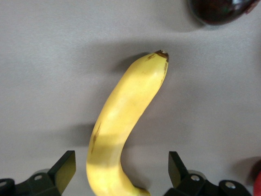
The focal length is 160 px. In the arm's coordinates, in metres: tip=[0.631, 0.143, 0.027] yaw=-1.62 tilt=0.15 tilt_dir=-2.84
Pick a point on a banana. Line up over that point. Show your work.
Banana: at (122, 126)
Spot straight below the gripper: (121, 159)
Gap right in the picture ≈ 0.002 m
Gap up in the picture ≈ 0.039 m
Picture right, in the arm's axes = (cos(yaw), sin(yaw)) = (cos(-1.62), sin(-1.62)) = (-0.049, -0.999)
Picture up, in the arm's axes = (-sin(yaw), cos(yaw)) = (0.999, -0.049)
Move = gap right × picture right + gap up × picture up = 0.002 × (-0.049, -0.999) + 0.039 × (0.999, -0.049) = (0.039, -0.004) m
Goal = tip + move = (0.631, 0.143) + (0.039, -0.004) = (0.670, 0.139) m
Distance to move = √(0.039² + (-0.004)²) = 0.039 m
Lined up before moving (within 0.02 m)? 0.039 ≥ 0.02, so no
